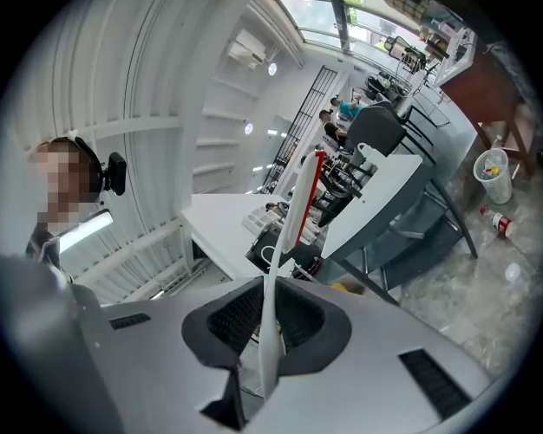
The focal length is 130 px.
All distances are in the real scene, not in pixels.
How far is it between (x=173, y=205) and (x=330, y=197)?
276.8 centimetres

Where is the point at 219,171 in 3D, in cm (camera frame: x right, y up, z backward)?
(-290.4, 249.4, -678.9)

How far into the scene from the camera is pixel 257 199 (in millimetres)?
4717

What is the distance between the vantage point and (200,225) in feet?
6.65

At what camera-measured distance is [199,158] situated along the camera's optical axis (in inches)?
213.20

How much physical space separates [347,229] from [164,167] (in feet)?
7.47

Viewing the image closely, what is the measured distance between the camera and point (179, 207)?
2038 mm

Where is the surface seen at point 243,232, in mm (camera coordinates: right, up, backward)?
(-727, -404, -3345)

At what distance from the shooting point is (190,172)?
1.75 metres

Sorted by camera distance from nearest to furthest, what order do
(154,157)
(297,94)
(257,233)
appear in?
(154,157)
(257,233)
(297,94)

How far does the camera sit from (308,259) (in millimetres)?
1882

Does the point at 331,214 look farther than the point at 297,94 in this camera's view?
No

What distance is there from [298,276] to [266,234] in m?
0.82

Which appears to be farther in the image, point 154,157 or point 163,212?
point 163,212

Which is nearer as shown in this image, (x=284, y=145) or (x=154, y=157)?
(x=154, y=157)

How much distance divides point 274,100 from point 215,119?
3021 mm

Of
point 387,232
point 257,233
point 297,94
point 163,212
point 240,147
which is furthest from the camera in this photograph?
point 240,147

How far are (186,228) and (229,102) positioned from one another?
5541 mm

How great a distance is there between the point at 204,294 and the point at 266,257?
2099mm

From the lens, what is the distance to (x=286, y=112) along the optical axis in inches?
210.35

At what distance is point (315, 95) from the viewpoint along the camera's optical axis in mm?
4405

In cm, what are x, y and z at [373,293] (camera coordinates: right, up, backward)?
(96.6, -72.9, -96.7)

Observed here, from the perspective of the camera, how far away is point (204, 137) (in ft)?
15.96
